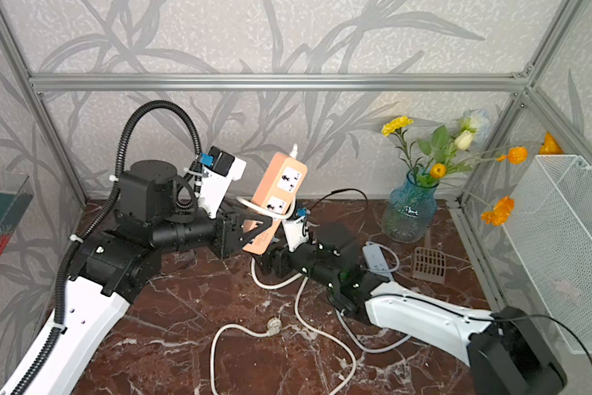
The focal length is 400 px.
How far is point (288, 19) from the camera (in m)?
0.88
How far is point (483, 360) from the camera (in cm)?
45.9
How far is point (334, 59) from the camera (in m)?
0.94
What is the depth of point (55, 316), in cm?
43.4
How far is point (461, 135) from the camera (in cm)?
96.4
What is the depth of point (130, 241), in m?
0.50
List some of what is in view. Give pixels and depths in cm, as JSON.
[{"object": "aluminium frame back bar", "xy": [205, 83], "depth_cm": 137.5}, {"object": "blue glass vase", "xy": [408, 213], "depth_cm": 104.8}, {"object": "artificial flower bouquet", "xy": [431, 161], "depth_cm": 102.5}, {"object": "brown slotted plastic scoop", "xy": [430, 263], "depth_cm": 105.1}]
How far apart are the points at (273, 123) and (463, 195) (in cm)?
64.2
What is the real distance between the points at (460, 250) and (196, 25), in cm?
89.6
